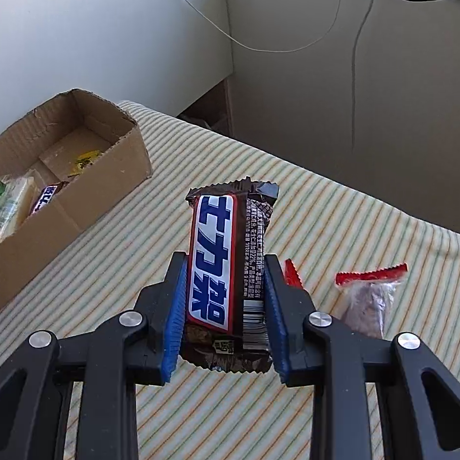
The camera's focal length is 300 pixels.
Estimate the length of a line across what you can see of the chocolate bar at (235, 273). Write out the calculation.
Actual span ≈ 2.8 cm
Opposite edges: (187, 272), (263, 275)
Apparent span = √((263 - 187)² + (275 - 272)²) = 76 px
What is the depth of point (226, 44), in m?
0.634
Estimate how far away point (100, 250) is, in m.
0.250
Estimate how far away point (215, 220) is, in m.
0.116
